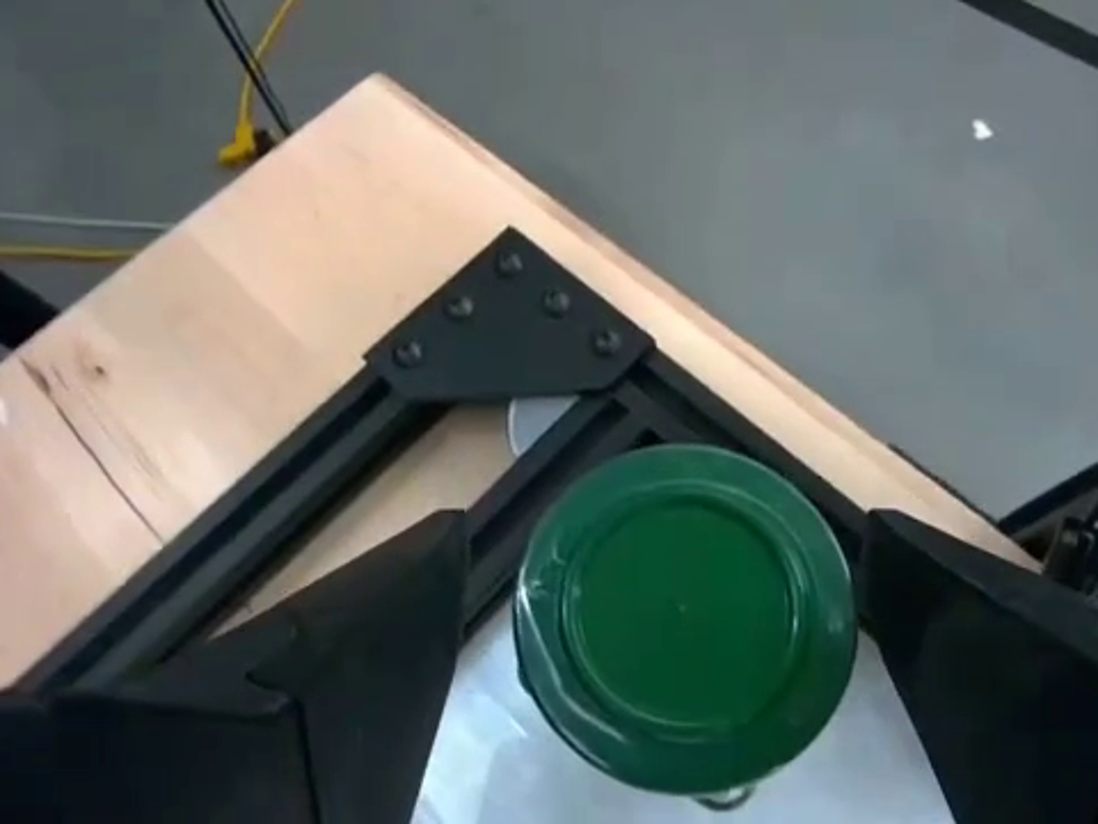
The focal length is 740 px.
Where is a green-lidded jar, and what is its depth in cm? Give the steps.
Pixel: (685, 607)
Edges: (565, 739), (804, 500)
Apparent span = √((804 − 565)² + (739 − 500)²) = 338 px
Real span ≈ 4.4 cm
Depth = focal length × real span / apparent span = 740 × 4.4 / 338 = 9.6 cm
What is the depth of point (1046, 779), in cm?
6.9
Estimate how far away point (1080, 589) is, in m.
0.167
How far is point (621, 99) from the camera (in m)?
1.232
